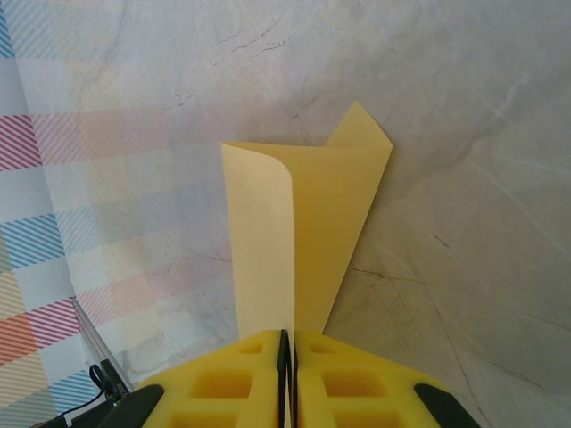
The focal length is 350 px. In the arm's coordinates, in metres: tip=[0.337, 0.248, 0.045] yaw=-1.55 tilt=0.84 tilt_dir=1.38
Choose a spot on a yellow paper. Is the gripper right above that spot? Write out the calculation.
Yellow paper: at (280, 213)
Spot straight below the gripper: (363, 300)
Offset right in the picture ≈ -0.036 m
Offset up in the picture ≈ 0.023 m
Picture right, in the arm's axes = (cos(yaw), sin(yaw)) = (cos(-1.55), sin(-1.55)) = (0.021, -1.000)
Picture up, in the arm's axes = (-sin(yaw), cos(yaw)) = (1.000, 0.021)
Move = offset right × picture right + offset up × picture up = -0.036 × (0.021, -1.000) + 0.023 × (1.000, 0.021) = (0.022, 0.036) m
New position = tip + move = (0.337, 0.248) + (0.022, 0.036) = (0.359, 0.284) m
Length of the move = √(0.022² + 0.036²) = 0.042 m
Lined up (within 0.02 m)? 0.042 ≥ 0.02, so no
